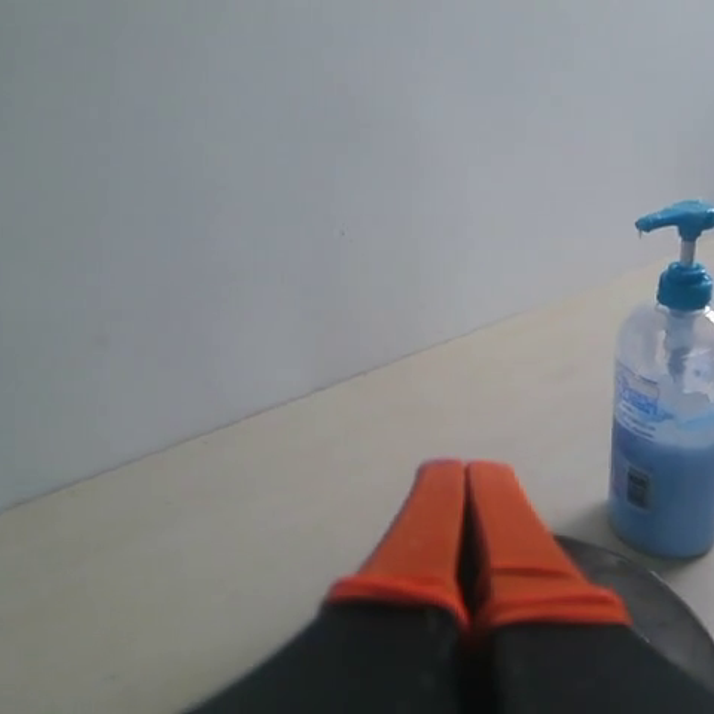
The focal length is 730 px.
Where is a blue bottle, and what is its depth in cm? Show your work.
Position in the image: (671, 432)
Opposite edges: (655, 555), (697, 201)
Size in the image = sqrt((697 - 655)^2 + (555 - 201)^2) = 356 px
Physical size: about 26.1 cm
Depth = focal length * physical size / size in the image = 730 * 26.1 / 356 = 53.5 cm
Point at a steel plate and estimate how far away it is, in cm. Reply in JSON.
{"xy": [679, 632], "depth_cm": 48.2}
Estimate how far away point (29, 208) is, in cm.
55.3
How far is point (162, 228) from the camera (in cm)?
61.5
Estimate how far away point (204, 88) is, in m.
0.59
